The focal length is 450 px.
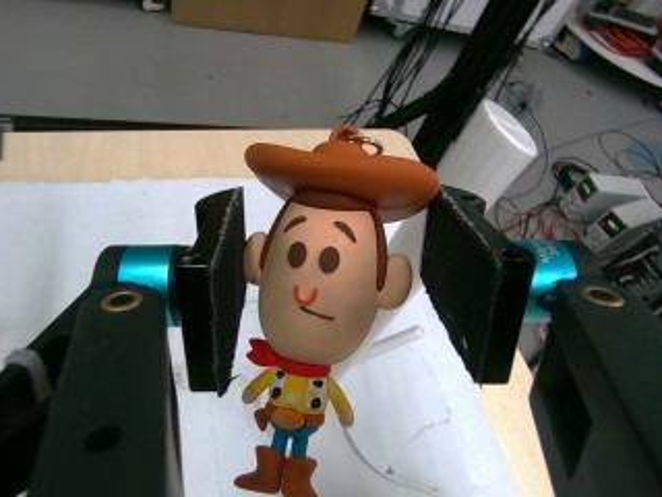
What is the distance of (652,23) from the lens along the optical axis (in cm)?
236.5

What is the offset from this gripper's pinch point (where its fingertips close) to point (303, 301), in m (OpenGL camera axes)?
(-0.007, -0.005, 0.019)

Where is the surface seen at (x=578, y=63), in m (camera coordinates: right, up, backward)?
(1.322, 0.995, -2.497)

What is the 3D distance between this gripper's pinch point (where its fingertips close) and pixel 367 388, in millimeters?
250

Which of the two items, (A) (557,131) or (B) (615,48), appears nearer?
(A) (557,131)

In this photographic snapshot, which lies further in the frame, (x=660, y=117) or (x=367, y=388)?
(x=660, y=117)

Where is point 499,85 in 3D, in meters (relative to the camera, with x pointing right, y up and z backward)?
(0.762, 0.739, -2.095)

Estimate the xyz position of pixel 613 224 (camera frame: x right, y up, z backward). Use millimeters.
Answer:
(888, 75, -1478)

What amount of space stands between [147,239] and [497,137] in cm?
31.1

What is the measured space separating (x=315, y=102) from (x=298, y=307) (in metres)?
1.620

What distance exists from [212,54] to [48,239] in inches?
57.98

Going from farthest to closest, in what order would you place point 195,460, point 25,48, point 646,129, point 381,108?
point 646,129, point 25,48, point 381,108, point 195,460

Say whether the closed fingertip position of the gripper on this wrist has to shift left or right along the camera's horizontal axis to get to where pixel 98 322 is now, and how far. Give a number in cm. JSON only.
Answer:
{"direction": "left", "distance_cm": 3.6}

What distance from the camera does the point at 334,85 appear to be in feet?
5.604

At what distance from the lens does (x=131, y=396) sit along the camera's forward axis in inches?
2.08

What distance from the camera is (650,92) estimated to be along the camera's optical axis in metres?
2.510

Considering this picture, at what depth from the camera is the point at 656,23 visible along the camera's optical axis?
235.6cm

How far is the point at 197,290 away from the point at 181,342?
0.265m

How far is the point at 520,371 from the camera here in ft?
1.297

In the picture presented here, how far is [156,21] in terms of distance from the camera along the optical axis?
1.638 meters

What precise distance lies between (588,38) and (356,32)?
1275 millimetres

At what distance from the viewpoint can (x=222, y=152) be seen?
459mm

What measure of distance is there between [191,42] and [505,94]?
54.25 inches

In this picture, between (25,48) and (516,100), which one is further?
(516,100)

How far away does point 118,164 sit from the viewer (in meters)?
0.417

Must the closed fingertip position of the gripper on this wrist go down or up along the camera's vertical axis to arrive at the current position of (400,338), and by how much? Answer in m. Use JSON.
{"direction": "down", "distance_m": 0.044}

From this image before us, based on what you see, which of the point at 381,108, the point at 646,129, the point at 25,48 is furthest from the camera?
the point at 646,129
